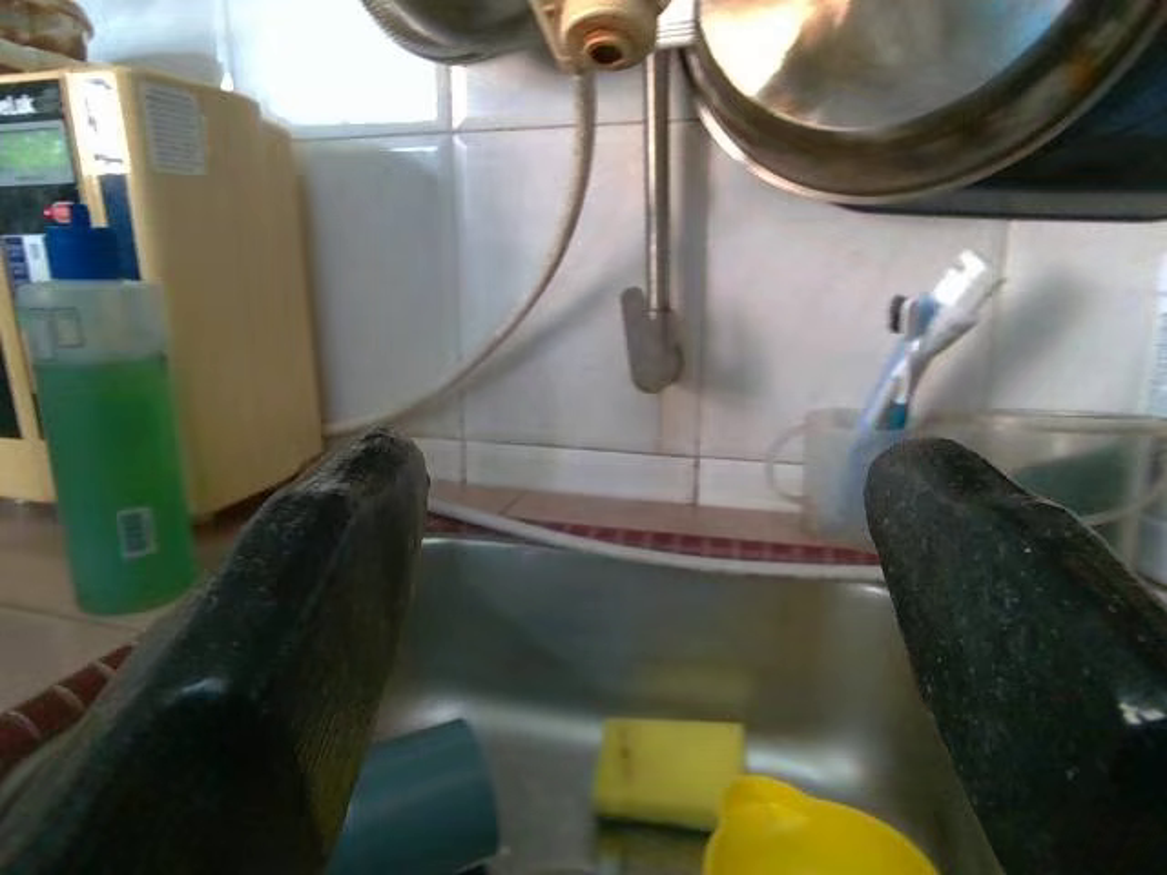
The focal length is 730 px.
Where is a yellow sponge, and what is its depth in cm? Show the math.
Location: (666, 773)
Endpoints: (664, 823), (674, 720)
Size in pixels = sqrt((674 - 664)^2 + (823 - 720)^2) = 103 px
Physical size ≈ 6.4 cm
Distance = focal length * physical size / size in pixels = 730 * 6.4 / 103 = 45.4 cm
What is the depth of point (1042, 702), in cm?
6.5
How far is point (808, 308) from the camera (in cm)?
49.8
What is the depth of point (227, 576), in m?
0.06
